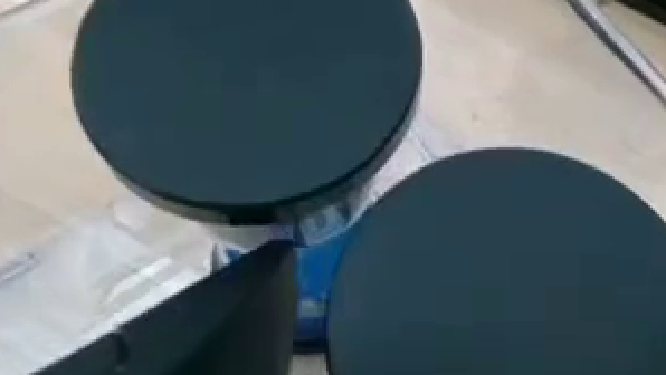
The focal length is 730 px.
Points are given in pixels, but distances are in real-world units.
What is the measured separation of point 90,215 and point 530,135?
0.123 metres

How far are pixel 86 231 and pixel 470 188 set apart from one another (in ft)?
0.448

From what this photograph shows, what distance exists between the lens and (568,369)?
0.080m

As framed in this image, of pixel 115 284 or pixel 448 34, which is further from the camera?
pixel 448 34

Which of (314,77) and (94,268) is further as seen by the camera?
(94,268)

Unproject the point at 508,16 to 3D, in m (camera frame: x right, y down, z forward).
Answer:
(0.056, -0.054, 0.222)

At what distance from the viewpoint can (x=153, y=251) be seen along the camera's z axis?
0.197 meters

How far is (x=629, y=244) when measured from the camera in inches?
3.39

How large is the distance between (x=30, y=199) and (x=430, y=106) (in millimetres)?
111

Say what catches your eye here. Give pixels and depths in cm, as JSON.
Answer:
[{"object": "short black cylinder", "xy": [517, 335], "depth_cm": 8.2}]

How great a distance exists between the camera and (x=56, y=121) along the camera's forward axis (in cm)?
21.3

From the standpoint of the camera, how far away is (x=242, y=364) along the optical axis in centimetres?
8.7

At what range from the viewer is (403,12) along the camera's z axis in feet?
0.325

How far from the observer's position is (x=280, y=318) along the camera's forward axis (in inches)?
3.94

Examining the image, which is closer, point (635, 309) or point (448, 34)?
point (635, 309)

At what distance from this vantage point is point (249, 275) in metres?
0.094

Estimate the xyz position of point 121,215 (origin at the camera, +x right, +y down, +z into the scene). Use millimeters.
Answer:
(-55, 7, 201)
